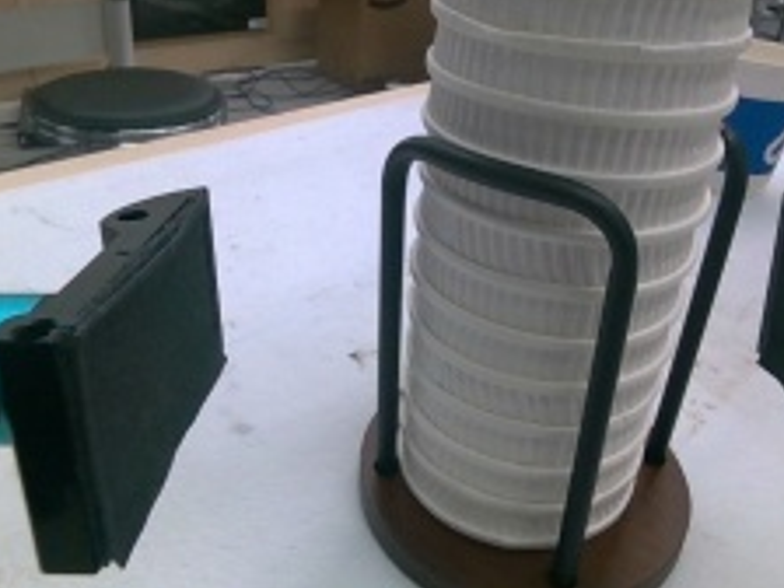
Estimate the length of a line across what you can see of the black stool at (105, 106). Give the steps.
Physical span ≈ 31.3 cm
Edge pixels: (22, 106), (225, 106)
Span in the image = 225 − 22 = 203 px
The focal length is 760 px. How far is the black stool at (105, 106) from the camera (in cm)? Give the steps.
Depth = focal length × physical span ÷ span in the image = 760 × 31.3 ÷ 203 = 117.2 cm
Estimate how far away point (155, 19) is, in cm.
256.4
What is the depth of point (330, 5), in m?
2.81
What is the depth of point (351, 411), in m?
0.28
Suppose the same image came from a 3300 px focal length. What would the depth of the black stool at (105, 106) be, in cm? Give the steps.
Depth = focal length × physical span ÷ span in the image = 3300 × 31.3 ÷ 203 = 508.8 cm
